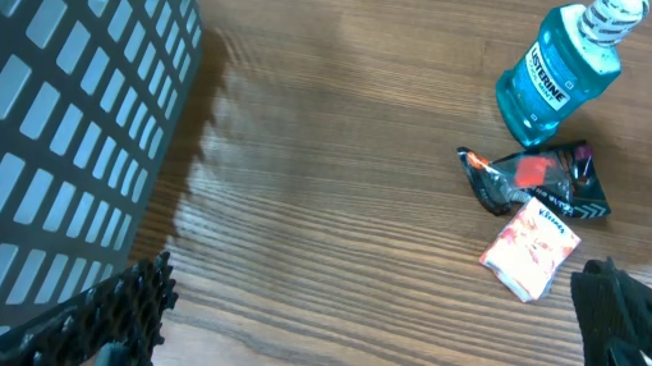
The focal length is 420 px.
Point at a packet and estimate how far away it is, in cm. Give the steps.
Position in the image: (537, 242)
Opposite edges: (505, 283), (560, 220)
Apparent size = √((560 − 505)² + (283 − 220)²) = 84 px
Real size ≈ 7.3 cm
Depth = focal length × real size / apparent size = 420 × 7.3 / 84 = 36.5 cm
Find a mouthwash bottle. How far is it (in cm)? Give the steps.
Position in the image: (568, 67)
Opposite edges: (540, 27), (604, 90)
Apparent size = √((604 − 540)² + (90 − 27)²) = 90 px
Real size ≈ 6.9 cm
Depth = focal length × real size / apparent size = 420 × 6.9 / 90 = 32.2 cm
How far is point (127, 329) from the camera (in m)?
0.082
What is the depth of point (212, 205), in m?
0.371
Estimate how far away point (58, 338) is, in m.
0.065
